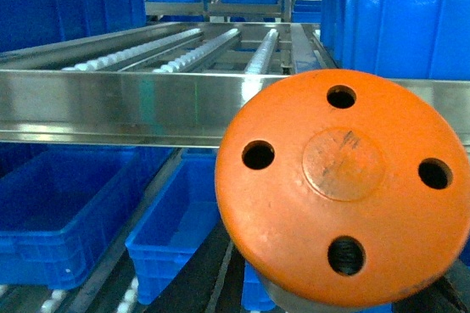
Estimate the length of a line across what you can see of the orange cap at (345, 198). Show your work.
Actual size ≈ 4.6 cm
Opposite edges: (345, 70), (345, 306)
Apparent size = 306 - 70 = 236 px
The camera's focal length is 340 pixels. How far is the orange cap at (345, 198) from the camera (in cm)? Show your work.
Distance from the camera = focal length · actual size / apparent size = 340 · 4.6 / 236 = 6.6 cm
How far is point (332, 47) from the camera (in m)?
0.638
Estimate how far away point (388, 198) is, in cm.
6.3
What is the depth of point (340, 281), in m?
0.062
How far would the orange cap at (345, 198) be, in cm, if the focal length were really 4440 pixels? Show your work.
Distance from the camera = focal length · actual size / apparent size = 4440 · 4.6 / 236 = 86.5 cm
